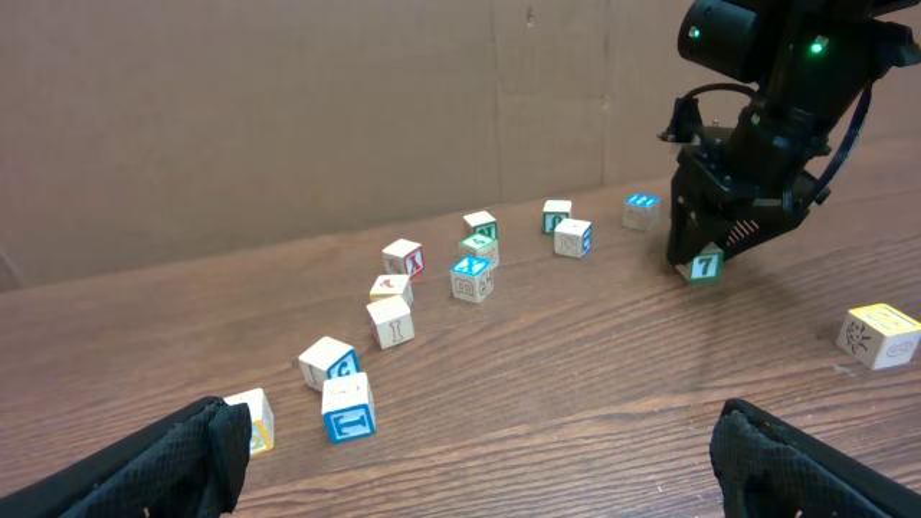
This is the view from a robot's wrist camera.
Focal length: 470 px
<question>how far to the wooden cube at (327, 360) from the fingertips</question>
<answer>about 10.5 in</answer>
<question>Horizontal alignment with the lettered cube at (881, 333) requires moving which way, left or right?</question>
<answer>right</answer>
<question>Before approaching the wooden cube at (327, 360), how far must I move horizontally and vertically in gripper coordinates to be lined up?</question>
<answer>3.8 in to the left / 5.6 in down</answer>
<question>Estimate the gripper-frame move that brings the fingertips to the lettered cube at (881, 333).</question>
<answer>10.9 in to the right / 4.2 in down / 7.2 in forward</answer>
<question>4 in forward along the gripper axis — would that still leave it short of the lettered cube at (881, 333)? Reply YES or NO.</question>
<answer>YES</answer>
